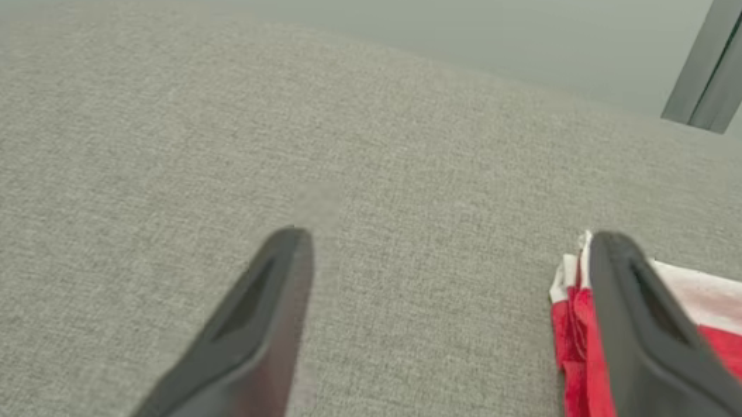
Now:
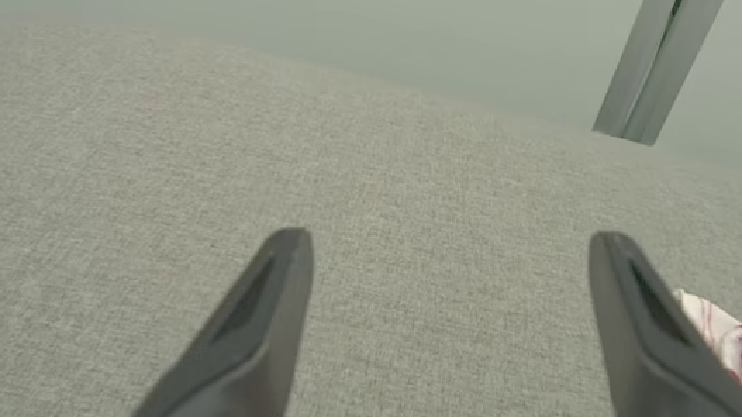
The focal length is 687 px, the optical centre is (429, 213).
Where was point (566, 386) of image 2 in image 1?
hidden
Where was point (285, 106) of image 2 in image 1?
[370, 90]
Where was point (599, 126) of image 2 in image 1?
[667, 111]
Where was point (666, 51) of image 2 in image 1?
out of view
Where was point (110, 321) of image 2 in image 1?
[218, 301]
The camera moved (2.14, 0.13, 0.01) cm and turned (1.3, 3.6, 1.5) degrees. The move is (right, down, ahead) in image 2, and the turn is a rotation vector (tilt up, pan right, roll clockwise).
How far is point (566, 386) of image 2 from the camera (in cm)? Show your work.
Match in image 1: hidden, so can't triangulate
Depth ≈ 25.1 cm
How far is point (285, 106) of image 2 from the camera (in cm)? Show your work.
Match in image 1: (370, 90)
Lens distortion: small
With the camera's turn undone = (370, 90) rotated by (-1.3, -3.6, -1.5) degrees = (324, 107)
Shift in x = 324 - 285 = 39 px
Pixels from centre = 324 - 429 = -105 px
Depth = (focal length × move right - pixels from centre × move ahead) / shift = (687 × 2.14 - (-105) × 0.01) / 39 = (1470.18 - (-1.05)) / 39 = 1471.23 / 39 = 37.7 cm
